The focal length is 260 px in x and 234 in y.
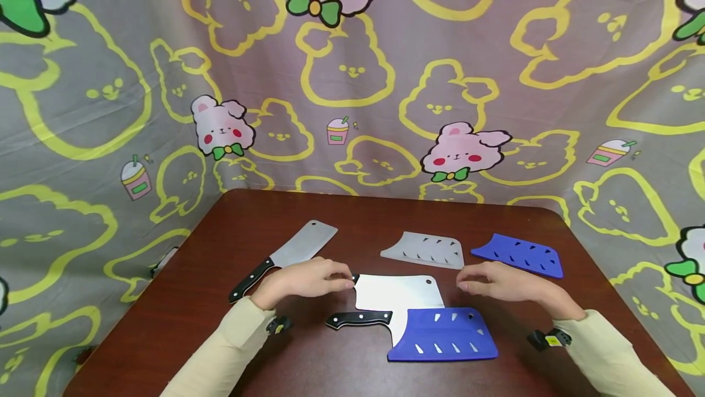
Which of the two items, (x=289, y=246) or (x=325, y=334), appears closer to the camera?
(x=325, y=334)

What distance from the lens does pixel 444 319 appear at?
496 mm

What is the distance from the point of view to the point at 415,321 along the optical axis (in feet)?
1.620

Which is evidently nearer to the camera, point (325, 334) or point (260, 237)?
point (325, 334)

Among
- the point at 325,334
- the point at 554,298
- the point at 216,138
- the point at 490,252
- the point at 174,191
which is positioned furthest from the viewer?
the point at 216,138

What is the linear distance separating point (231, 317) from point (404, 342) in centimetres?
29.8

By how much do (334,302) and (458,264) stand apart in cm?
29.5

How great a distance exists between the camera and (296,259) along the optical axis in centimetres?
60.4

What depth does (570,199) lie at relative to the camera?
2.258 ft

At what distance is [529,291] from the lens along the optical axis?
39.2 cm

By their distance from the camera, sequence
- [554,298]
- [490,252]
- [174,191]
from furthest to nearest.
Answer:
1. [490,252]
2. [174,191]
3. [554,298]

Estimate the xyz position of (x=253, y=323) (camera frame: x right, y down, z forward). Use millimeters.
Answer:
(-137, 190, 357)

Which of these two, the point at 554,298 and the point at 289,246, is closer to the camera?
the point at 554,298

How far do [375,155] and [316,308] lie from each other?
43.0cm

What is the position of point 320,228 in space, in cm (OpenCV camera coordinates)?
(-8.4, 8.8, 68.4)

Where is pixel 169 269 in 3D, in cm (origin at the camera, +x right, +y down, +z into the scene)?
(-42.2, 17.9, 59.6)

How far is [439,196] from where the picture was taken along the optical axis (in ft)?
2.487

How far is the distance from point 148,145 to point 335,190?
46.4 cm

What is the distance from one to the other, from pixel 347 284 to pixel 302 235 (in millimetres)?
251

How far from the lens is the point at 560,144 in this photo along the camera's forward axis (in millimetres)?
564

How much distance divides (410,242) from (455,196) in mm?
229

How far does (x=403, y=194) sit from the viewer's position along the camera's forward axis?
77.3cm

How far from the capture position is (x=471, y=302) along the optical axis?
1.728ft
